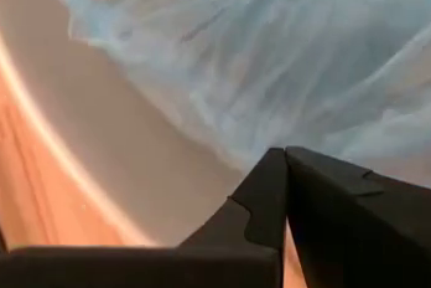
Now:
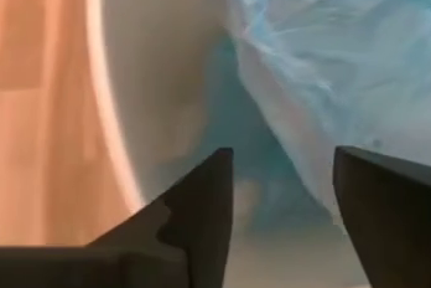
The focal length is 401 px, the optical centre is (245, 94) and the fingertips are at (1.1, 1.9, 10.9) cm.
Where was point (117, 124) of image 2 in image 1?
[59, 139]
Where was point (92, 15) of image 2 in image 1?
[0, 52]
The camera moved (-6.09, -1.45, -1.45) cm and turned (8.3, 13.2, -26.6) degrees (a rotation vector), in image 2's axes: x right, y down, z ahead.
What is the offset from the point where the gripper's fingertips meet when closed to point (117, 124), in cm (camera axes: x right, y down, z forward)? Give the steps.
In image 1: (59, 139)
Lens distortion: small
Without the rotation = (59, 139) rotated by (-8.3, -13.2, 26.6) degrees = (-84, 81)
Parallax in x = -84 − 117 = -201 px
Pixels from centre = -84 − 245 = -329 px
Depth = (focal length × move right − pixels from centre × move ahead) ÷ parallax = (401 × (-6.09) − (-329) × (-1.45)) ÷ (-201) = (-2442.09 − 477.05) ÷ (-201) = -2919.14 ÷ (-201) = 14.5 cm
Right of the camera = (x − centre x) × depth ÷ focal length = (117 − 245) × 14.5 ÷ 401 = -4.6 cm
Down from the camera = (y − centre y) × depth ÷ focal length = (124 − 94) × 14.5 ÷ 401 = 1.1 cm
Offset = (right, down, depth) − fingertips = (-4.6, 1.1, 14.5) − (1.1, 1.9, 10.9) = (-5.7, -0.8, 3.6) cm
If I closed now, would that point be between the fingertips? no
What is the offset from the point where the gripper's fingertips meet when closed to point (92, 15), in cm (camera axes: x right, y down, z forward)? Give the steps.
In image 1: (0, 52)
Lens distortion: small
Without the rotation = (0, 52) rotated by (-8.3, -13.2, 26.6) degrees = (-95, -38)
Parallax in x = -95 − 92 = -187 px
Pixels from centre = -95 − 245 = -340 px
Depth = (focal length × move right − pixels from centre × move ahead) ÷ parallax = (401 × (-6.09) − (-340) × (-1.45)) ÷ (-187) = (-2442.09 − 493) ÷ (-187) = -2935.09 ÷ (-187) = 15.7 cm
Right of the camera = (x − centre x) × depth ÷ focal length = (92 − 245) × 15.7 ÷ 401 = -6.0 cm
Down from the camera = (y − centre y) × depth ÷ focal length = (15 − 94) × 15.7 ÷ 401 = -3.1 cm
Offset = (right, down, depth) − fingertips = (-6.0, -3.1, 15.7) − (1.1, 1.9, 10.9) = (-7.1, -5.0, 4.8) cm
If I closed now, would that point be between the fingertips? no
